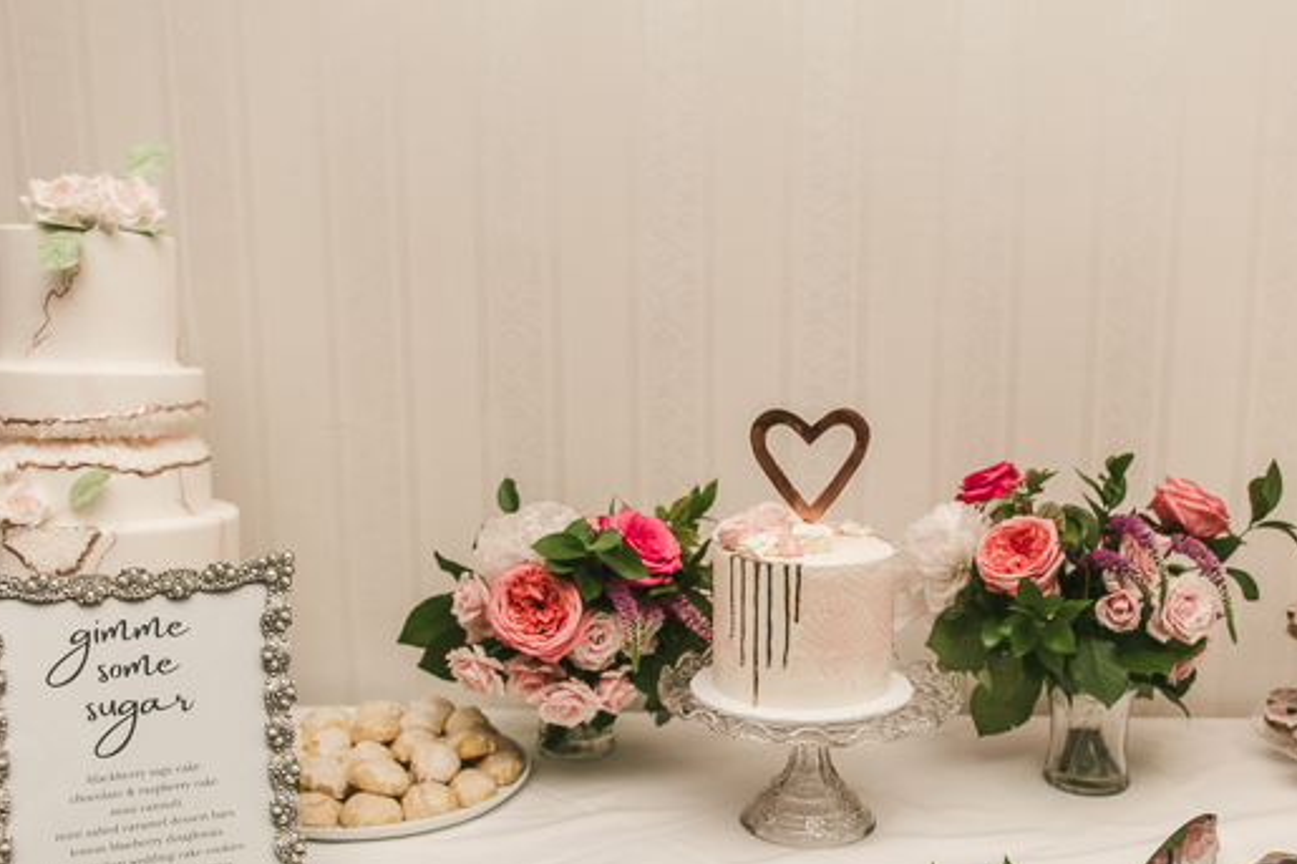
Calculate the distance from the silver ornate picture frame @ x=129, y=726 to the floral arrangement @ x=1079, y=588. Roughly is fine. 83 cm
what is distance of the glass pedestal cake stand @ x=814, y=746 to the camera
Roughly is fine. 117 cm
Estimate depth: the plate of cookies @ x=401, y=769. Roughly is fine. 122 cm
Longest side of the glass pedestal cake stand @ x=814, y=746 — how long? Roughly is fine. 25 cm
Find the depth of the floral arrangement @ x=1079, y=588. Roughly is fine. 128 cm
